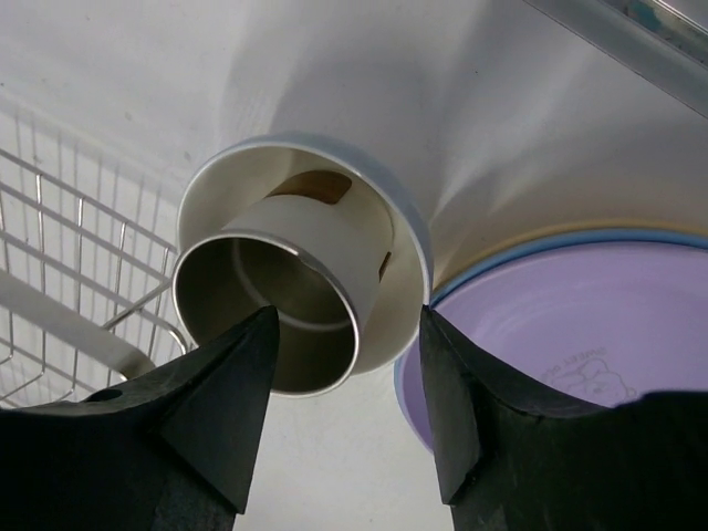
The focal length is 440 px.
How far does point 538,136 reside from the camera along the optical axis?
0.19 meters

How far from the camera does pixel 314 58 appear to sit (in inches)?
7.82

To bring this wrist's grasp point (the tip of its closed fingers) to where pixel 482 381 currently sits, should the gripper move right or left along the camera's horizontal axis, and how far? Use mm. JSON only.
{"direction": "right", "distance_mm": 28}

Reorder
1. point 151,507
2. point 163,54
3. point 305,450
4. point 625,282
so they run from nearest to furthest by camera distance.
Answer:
point 151,507, point 625,282, point 163,54, point 305,450

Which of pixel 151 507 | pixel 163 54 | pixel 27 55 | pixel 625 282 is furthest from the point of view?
pixel 27 55

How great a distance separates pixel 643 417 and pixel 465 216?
19.1 centimetres

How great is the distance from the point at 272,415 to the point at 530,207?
10.34 inches

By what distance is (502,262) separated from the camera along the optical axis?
0.588 ft

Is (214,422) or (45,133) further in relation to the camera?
(45,133)

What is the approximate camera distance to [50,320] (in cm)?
17.7

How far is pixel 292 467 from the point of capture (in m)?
0.39

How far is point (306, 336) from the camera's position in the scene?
0.664ft

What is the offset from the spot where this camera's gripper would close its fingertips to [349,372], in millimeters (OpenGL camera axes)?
(0, -23, -15)

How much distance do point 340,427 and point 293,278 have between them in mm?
176

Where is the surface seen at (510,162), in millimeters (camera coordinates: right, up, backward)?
(68, 47, -200)

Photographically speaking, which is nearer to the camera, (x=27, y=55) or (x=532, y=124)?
(x=532, y=124)

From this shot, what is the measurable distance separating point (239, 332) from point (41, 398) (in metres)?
0.45

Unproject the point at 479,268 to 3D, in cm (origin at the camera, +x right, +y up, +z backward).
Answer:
(5.0, -0.2, -18.6)

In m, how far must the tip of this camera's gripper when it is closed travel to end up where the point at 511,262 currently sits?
0.07

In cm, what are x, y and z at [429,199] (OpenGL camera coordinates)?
(3.4, 3.2, -22.0)

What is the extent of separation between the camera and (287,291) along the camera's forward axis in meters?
0.21

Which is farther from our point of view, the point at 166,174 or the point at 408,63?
the point at 166,174

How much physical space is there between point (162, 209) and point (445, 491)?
0.24 metres

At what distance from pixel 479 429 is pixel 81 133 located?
0.932ft

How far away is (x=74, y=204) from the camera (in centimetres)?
28.9

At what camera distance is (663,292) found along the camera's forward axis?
0.17m

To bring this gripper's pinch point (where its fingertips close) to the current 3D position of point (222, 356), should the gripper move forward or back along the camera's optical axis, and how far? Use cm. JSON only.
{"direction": "back", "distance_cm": 5.2}
